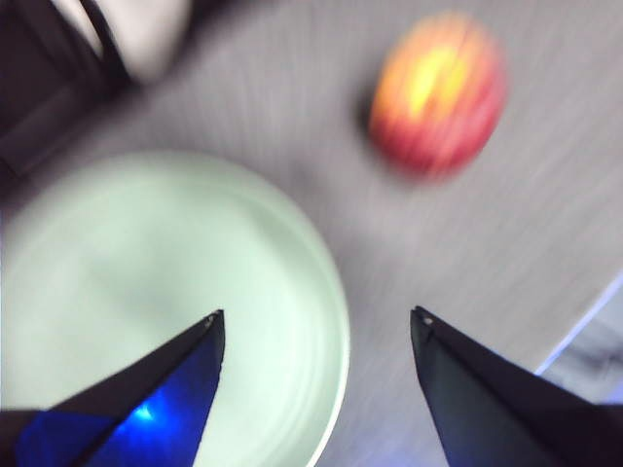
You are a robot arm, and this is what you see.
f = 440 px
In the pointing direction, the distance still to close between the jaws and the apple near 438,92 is 12.0 cm.
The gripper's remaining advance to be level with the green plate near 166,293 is 11.6 cm.
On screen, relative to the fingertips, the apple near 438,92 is higher.
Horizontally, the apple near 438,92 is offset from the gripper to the right.
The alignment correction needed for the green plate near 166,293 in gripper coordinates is 8.9 cm to the left and 5.1 cm down.
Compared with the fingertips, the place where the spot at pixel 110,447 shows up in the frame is lower.
